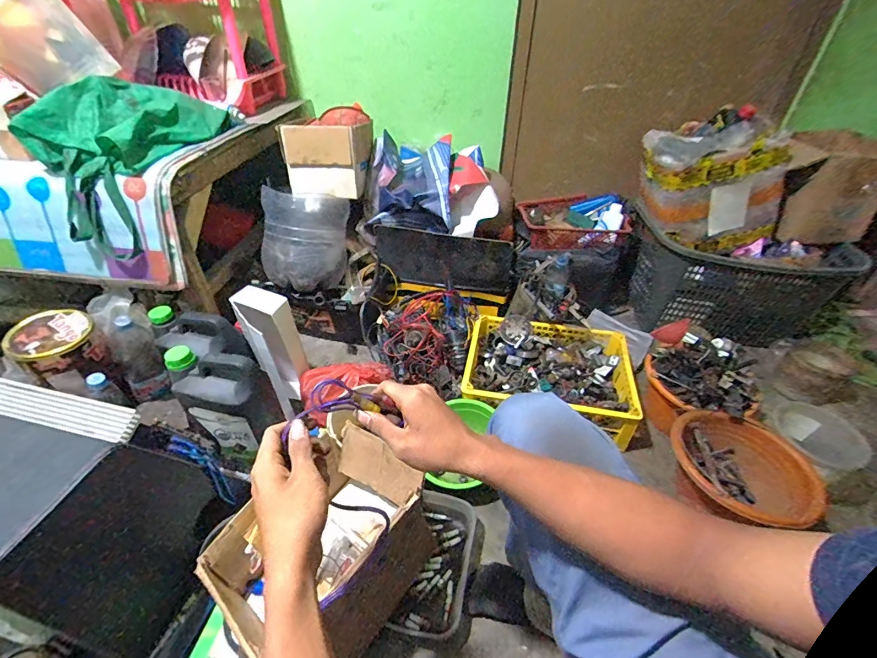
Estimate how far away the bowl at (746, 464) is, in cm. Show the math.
Edge pixels: (672, 450), (826, 493)
True span ≈ 34.8 cm
Span in the image = sqrt((826 - 672)^2 + (493 - 450)^2) = 160 px
Focal length ≈ 400 px
Distance from the camera = focal length * true span / span in the image = 400 * 34.8 / 160 = 87.0 cm
